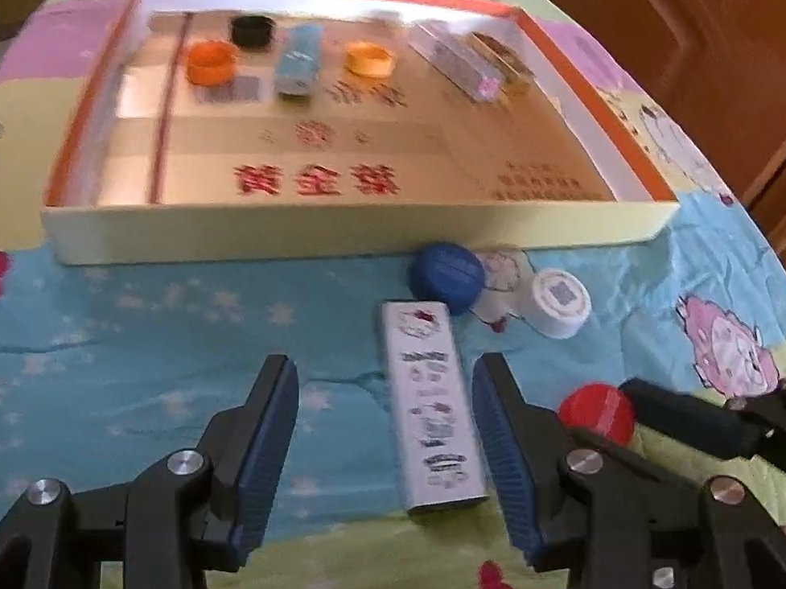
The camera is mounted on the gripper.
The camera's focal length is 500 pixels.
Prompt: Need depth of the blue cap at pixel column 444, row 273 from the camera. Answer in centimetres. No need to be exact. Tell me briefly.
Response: 19 cm or so.

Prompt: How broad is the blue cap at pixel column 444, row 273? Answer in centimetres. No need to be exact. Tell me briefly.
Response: Looks like 3 cm.

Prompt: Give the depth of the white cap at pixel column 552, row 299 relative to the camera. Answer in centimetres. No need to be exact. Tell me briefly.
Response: 20 cm or so.

